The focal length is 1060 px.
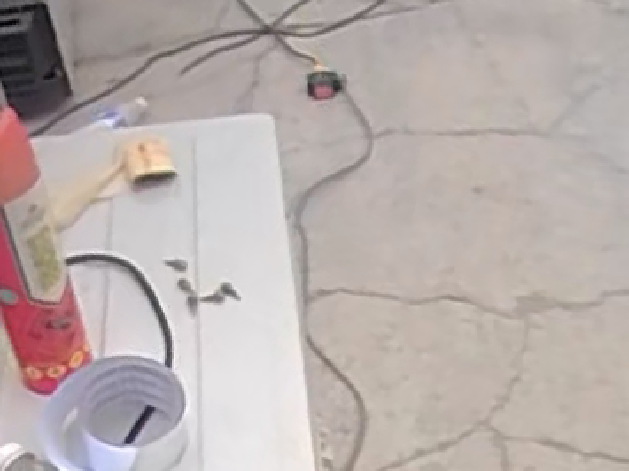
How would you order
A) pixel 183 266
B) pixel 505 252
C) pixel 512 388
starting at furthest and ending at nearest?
pixel 505 252, pixel 512 388, pixel 183 266

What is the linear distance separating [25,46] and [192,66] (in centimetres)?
46.5

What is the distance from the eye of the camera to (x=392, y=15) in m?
2.740

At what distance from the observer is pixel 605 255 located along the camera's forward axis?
2128 millimetres

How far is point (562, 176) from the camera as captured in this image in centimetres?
230.6

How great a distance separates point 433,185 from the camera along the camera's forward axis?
2.381 metres

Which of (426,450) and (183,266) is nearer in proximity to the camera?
(183,266)

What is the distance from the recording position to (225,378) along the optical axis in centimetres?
98.4

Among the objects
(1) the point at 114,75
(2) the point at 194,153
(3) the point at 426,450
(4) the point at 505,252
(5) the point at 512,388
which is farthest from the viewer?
(1) the point at 114,75

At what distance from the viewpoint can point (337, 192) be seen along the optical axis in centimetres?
223.2

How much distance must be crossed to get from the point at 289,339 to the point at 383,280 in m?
1.053

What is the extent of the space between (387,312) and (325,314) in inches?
4.87

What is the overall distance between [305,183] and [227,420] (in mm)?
1487

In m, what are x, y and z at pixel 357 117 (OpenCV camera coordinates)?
(0.103, -0.284, 2.534)

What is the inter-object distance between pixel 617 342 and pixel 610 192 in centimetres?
44.0

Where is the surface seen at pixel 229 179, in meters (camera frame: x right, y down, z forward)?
(-0.096, -0.063, 1.200)

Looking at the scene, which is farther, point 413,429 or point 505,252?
point 505,252

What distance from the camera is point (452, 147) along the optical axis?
2442 mm

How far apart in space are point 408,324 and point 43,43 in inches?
47.01

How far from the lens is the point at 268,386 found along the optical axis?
3.181ft

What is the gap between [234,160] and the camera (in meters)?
1.225

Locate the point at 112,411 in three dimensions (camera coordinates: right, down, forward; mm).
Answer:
(-176, 153, 930)
